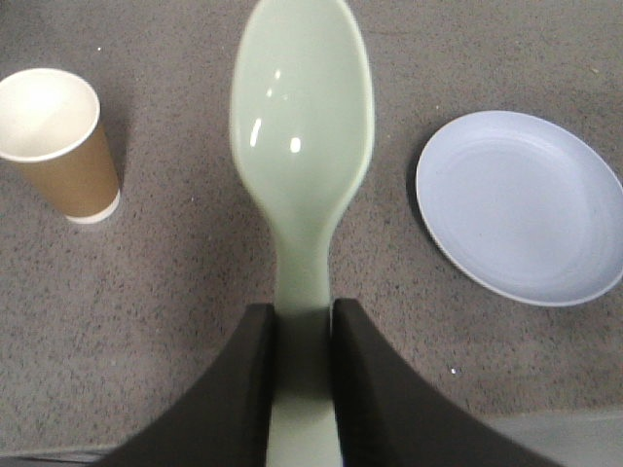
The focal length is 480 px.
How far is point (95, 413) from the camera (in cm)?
39.4
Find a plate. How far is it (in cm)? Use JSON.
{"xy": [520, 203], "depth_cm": 51.3}
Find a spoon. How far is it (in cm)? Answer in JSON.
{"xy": [302, 112], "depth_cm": 13.8}
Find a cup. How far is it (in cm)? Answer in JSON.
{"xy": [53, 138], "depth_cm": 44.3}
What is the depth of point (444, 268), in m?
0.482
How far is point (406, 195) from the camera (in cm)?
51.8
